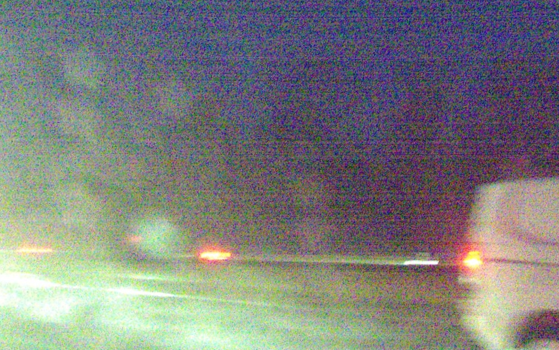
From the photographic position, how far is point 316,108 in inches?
80.1

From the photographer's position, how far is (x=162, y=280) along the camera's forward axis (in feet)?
49.4

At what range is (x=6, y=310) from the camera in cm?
1288

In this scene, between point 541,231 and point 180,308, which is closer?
point 541,231

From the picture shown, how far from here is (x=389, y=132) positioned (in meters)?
6.17

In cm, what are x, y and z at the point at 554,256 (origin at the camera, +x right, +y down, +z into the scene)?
(232, 66, 466)

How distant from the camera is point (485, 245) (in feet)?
17.1

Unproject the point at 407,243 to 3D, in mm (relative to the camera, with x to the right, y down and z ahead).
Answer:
(1305, 677, 5790)

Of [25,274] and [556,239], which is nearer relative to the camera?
[556,239]

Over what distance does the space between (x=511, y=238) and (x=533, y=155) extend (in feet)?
2.45

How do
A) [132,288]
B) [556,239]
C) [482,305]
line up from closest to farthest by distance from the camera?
1. [556,239]
2. [482,305]
3. [132,288]

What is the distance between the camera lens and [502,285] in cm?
493

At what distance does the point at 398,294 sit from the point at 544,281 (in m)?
1.51

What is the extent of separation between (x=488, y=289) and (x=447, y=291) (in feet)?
1.40

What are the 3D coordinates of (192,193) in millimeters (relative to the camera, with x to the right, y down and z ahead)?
(-426, 95, 2963)

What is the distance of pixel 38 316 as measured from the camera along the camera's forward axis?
38.2 feet

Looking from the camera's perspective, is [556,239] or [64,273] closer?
[556,239]

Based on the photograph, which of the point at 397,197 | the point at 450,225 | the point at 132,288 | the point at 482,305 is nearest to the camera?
the point at 482,305

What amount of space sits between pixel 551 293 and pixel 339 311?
615 cm

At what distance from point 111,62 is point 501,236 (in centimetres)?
432

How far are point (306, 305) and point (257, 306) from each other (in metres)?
1.20

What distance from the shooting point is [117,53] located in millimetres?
1562

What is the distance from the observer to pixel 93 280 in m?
17.3
